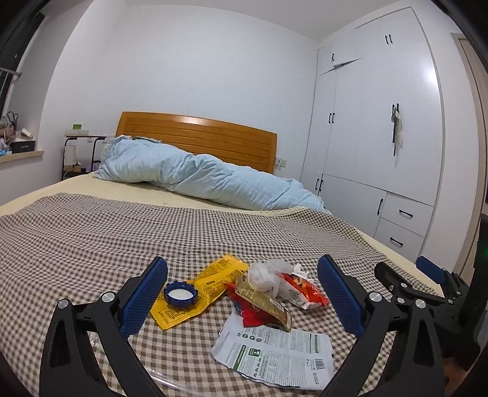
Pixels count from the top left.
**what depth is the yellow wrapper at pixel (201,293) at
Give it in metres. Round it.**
0.27 m from the camera.

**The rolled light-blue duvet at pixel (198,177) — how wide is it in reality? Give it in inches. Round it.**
Somewhere near 8 in.

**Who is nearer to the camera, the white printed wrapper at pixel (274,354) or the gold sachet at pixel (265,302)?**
The closer one is the white printed wrapper.

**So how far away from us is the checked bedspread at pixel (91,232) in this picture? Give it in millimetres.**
I'd estimate 389 mm.

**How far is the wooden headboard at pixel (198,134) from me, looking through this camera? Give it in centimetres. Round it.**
Approximately 182 cm.

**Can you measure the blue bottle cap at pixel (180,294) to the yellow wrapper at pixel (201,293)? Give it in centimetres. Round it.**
4 cm

